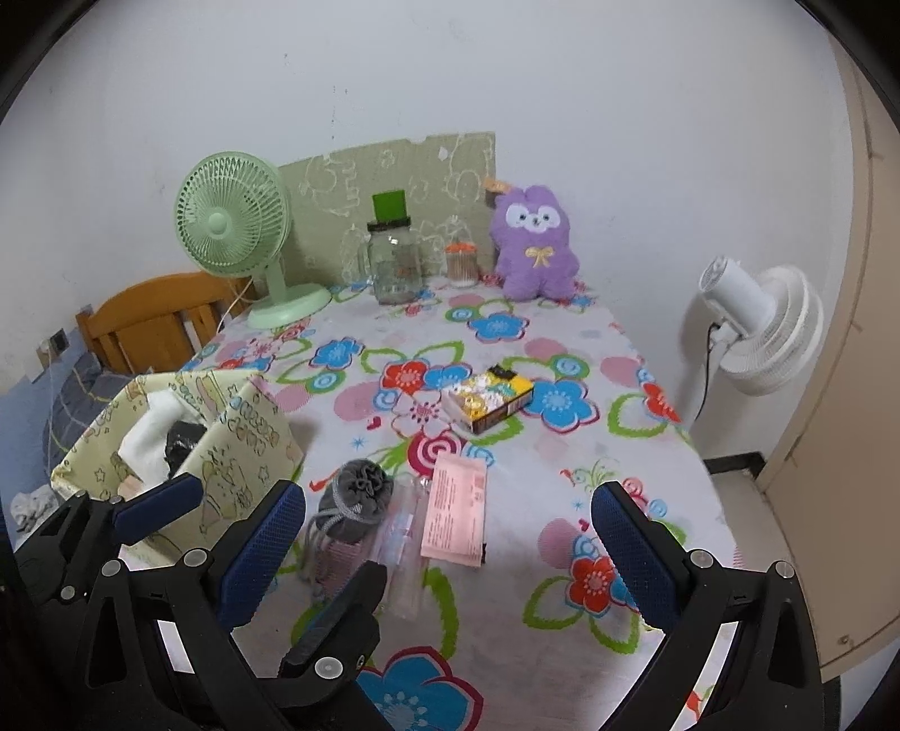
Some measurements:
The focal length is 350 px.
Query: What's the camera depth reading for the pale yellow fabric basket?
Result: 22 cm.
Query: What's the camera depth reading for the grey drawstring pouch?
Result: 20 cm.
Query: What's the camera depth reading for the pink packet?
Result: 22 cm.
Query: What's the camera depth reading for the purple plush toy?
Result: 50 cm.
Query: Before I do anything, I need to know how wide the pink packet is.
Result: 4 cm.
